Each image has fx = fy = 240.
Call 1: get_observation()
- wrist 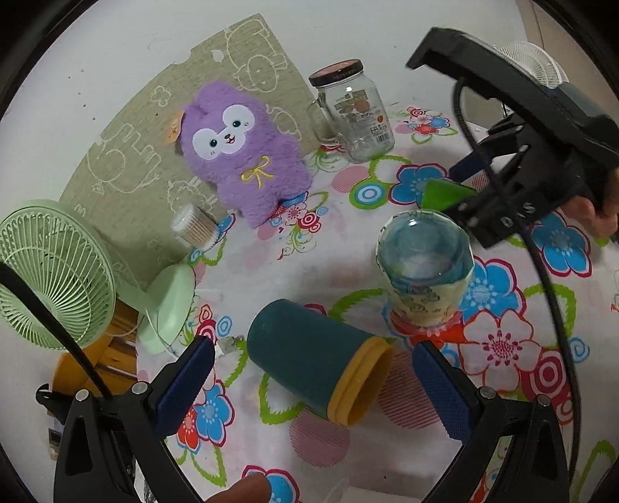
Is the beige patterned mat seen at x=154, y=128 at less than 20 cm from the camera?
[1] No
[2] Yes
1
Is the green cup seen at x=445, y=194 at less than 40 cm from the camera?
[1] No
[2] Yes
2
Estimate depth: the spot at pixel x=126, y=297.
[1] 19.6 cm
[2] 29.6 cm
2
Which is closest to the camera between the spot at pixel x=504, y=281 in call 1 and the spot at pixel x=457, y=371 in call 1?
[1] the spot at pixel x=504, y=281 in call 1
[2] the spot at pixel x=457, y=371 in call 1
2
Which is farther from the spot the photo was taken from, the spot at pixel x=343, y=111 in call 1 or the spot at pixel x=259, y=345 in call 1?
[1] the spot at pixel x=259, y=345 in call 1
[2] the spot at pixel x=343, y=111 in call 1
2
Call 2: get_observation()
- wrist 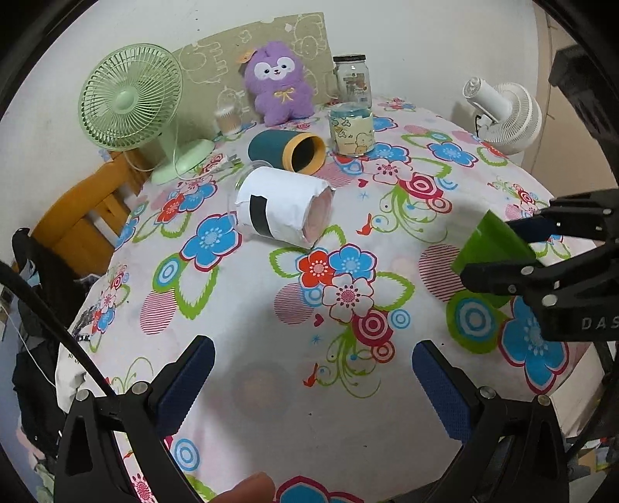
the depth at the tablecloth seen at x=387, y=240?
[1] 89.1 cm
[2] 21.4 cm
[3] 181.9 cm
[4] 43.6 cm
2
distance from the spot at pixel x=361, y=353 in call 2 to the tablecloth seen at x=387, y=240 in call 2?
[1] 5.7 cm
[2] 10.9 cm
2
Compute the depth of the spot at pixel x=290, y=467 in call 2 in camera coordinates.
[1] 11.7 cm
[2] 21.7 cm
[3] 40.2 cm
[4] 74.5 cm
1
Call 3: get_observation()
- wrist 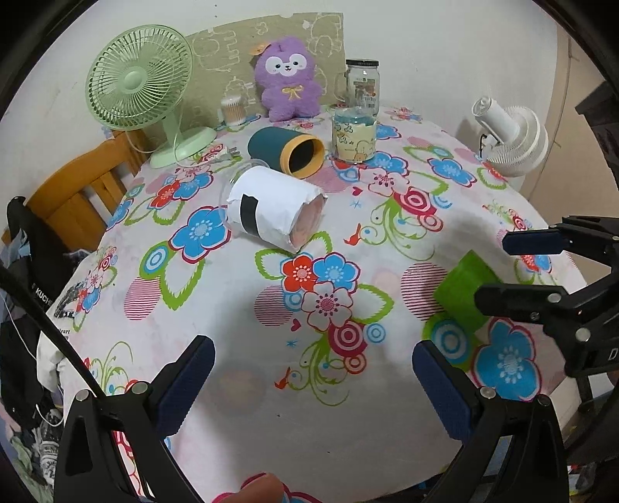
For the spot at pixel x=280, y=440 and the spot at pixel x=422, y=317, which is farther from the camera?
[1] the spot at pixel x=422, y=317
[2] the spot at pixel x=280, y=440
1
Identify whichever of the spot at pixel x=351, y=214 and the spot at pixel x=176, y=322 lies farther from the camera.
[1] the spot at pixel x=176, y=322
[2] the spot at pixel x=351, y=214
2
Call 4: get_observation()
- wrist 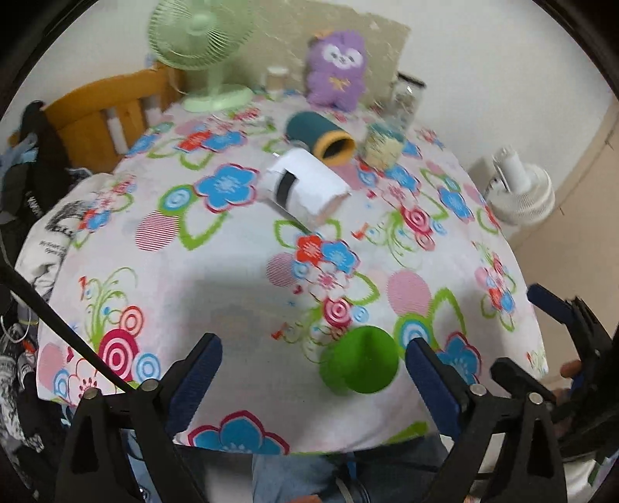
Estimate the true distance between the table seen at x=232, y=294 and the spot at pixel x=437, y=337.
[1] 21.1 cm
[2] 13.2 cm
1
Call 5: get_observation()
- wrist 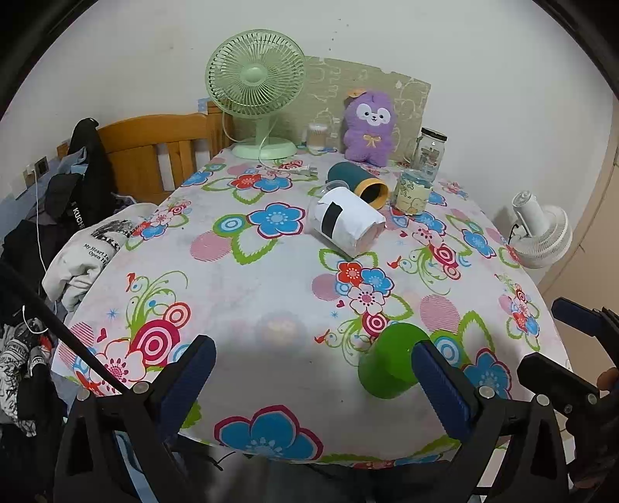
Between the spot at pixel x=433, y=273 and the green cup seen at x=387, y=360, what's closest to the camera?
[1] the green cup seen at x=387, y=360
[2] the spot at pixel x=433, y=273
1
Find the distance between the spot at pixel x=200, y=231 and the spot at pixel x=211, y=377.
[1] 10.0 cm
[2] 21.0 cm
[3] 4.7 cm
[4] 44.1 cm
2
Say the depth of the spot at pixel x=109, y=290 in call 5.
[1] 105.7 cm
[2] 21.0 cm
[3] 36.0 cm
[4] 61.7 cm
2
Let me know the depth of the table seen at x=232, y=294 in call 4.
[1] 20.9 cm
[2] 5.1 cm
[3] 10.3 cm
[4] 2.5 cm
1
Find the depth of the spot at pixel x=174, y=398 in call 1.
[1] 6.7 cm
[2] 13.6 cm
1
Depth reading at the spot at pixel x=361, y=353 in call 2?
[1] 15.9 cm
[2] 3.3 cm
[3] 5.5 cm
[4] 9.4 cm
1
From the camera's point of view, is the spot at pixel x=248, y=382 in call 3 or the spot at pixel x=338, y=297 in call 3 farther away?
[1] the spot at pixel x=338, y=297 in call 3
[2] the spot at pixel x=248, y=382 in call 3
1
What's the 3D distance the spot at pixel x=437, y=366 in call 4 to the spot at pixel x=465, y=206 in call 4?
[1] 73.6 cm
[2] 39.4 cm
2
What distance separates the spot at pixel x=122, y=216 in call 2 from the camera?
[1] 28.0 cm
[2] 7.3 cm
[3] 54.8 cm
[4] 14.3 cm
3
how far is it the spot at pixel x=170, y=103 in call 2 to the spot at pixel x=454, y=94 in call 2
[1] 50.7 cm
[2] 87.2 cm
2
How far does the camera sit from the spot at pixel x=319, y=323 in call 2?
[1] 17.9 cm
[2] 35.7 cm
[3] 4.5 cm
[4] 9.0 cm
1
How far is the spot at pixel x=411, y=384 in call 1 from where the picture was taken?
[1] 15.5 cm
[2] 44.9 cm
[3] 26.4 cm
1
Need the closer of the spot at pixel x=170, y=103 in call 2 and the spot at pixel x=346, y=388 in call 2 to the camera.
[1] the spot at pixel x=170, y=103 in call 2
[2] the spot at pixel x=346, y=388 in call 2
2
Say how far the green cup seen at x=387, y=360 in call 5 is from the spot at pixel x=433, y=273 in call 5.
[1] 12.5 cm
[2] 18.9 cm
2
